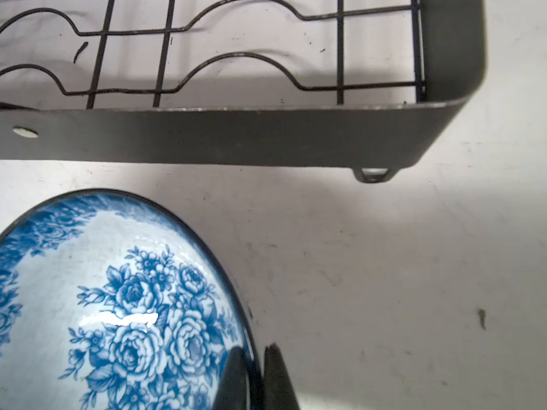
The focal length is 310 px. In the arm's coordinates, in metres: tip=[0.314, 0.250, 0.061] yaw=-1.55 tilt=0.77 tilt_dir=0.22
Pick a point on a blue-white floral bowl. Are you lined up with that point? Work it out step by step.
Blue-white floral bowl: at (98, 323)
Going straight down, the gripper lands at: (273, 334)
Offset right in the image ~ -0.075 m
Offset up in the image ~ 0.006 m
Image right, in the arm's axes = (cos(yaw), sin(yaw)) = (cos(-1.55), sin(-1.55)) = (0.021, -1.000)
Image up, in the arm's axes = (-sin(yaw), cos(yaw)) = (1.000, 0.021)
Move = offset right * image right + offset up * image up = -0.075 * (0.021, -1.000) + 0.006 * (1.000, 0.021) = (0.004, 0.075) m
Target = tip + move = (0.314, 0.250) + (0.004, 0.075) = (0.318, 0.325) m
Distance to move = sqrt(0.004**2 + 0.075**2) = 0.075 m
Lined up (within 0.02 m)? 0.075 >= 0.02, so no
